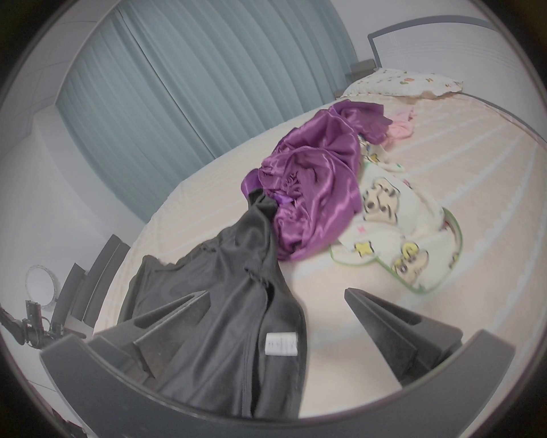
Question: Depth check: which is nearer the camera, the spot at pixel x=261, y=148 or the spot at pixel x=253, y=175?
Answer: The spot at pixel x=253, y=175

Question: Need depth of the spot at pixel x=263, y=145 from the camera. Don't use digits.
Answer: Sixty-eight centimetres

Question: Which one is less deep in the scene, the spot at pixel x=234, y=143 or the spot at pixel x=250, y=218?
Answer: The spot at pixel x=250, y=218

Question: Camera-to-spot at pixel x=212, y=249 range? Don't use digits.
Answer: Twenty-four centimetres

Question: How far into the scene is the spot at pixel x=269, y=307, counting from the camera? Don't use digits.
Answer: Fifteen centimetres

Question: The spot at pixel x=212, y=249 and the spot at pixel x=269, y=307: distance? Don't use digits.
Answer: Fourteen centimetres

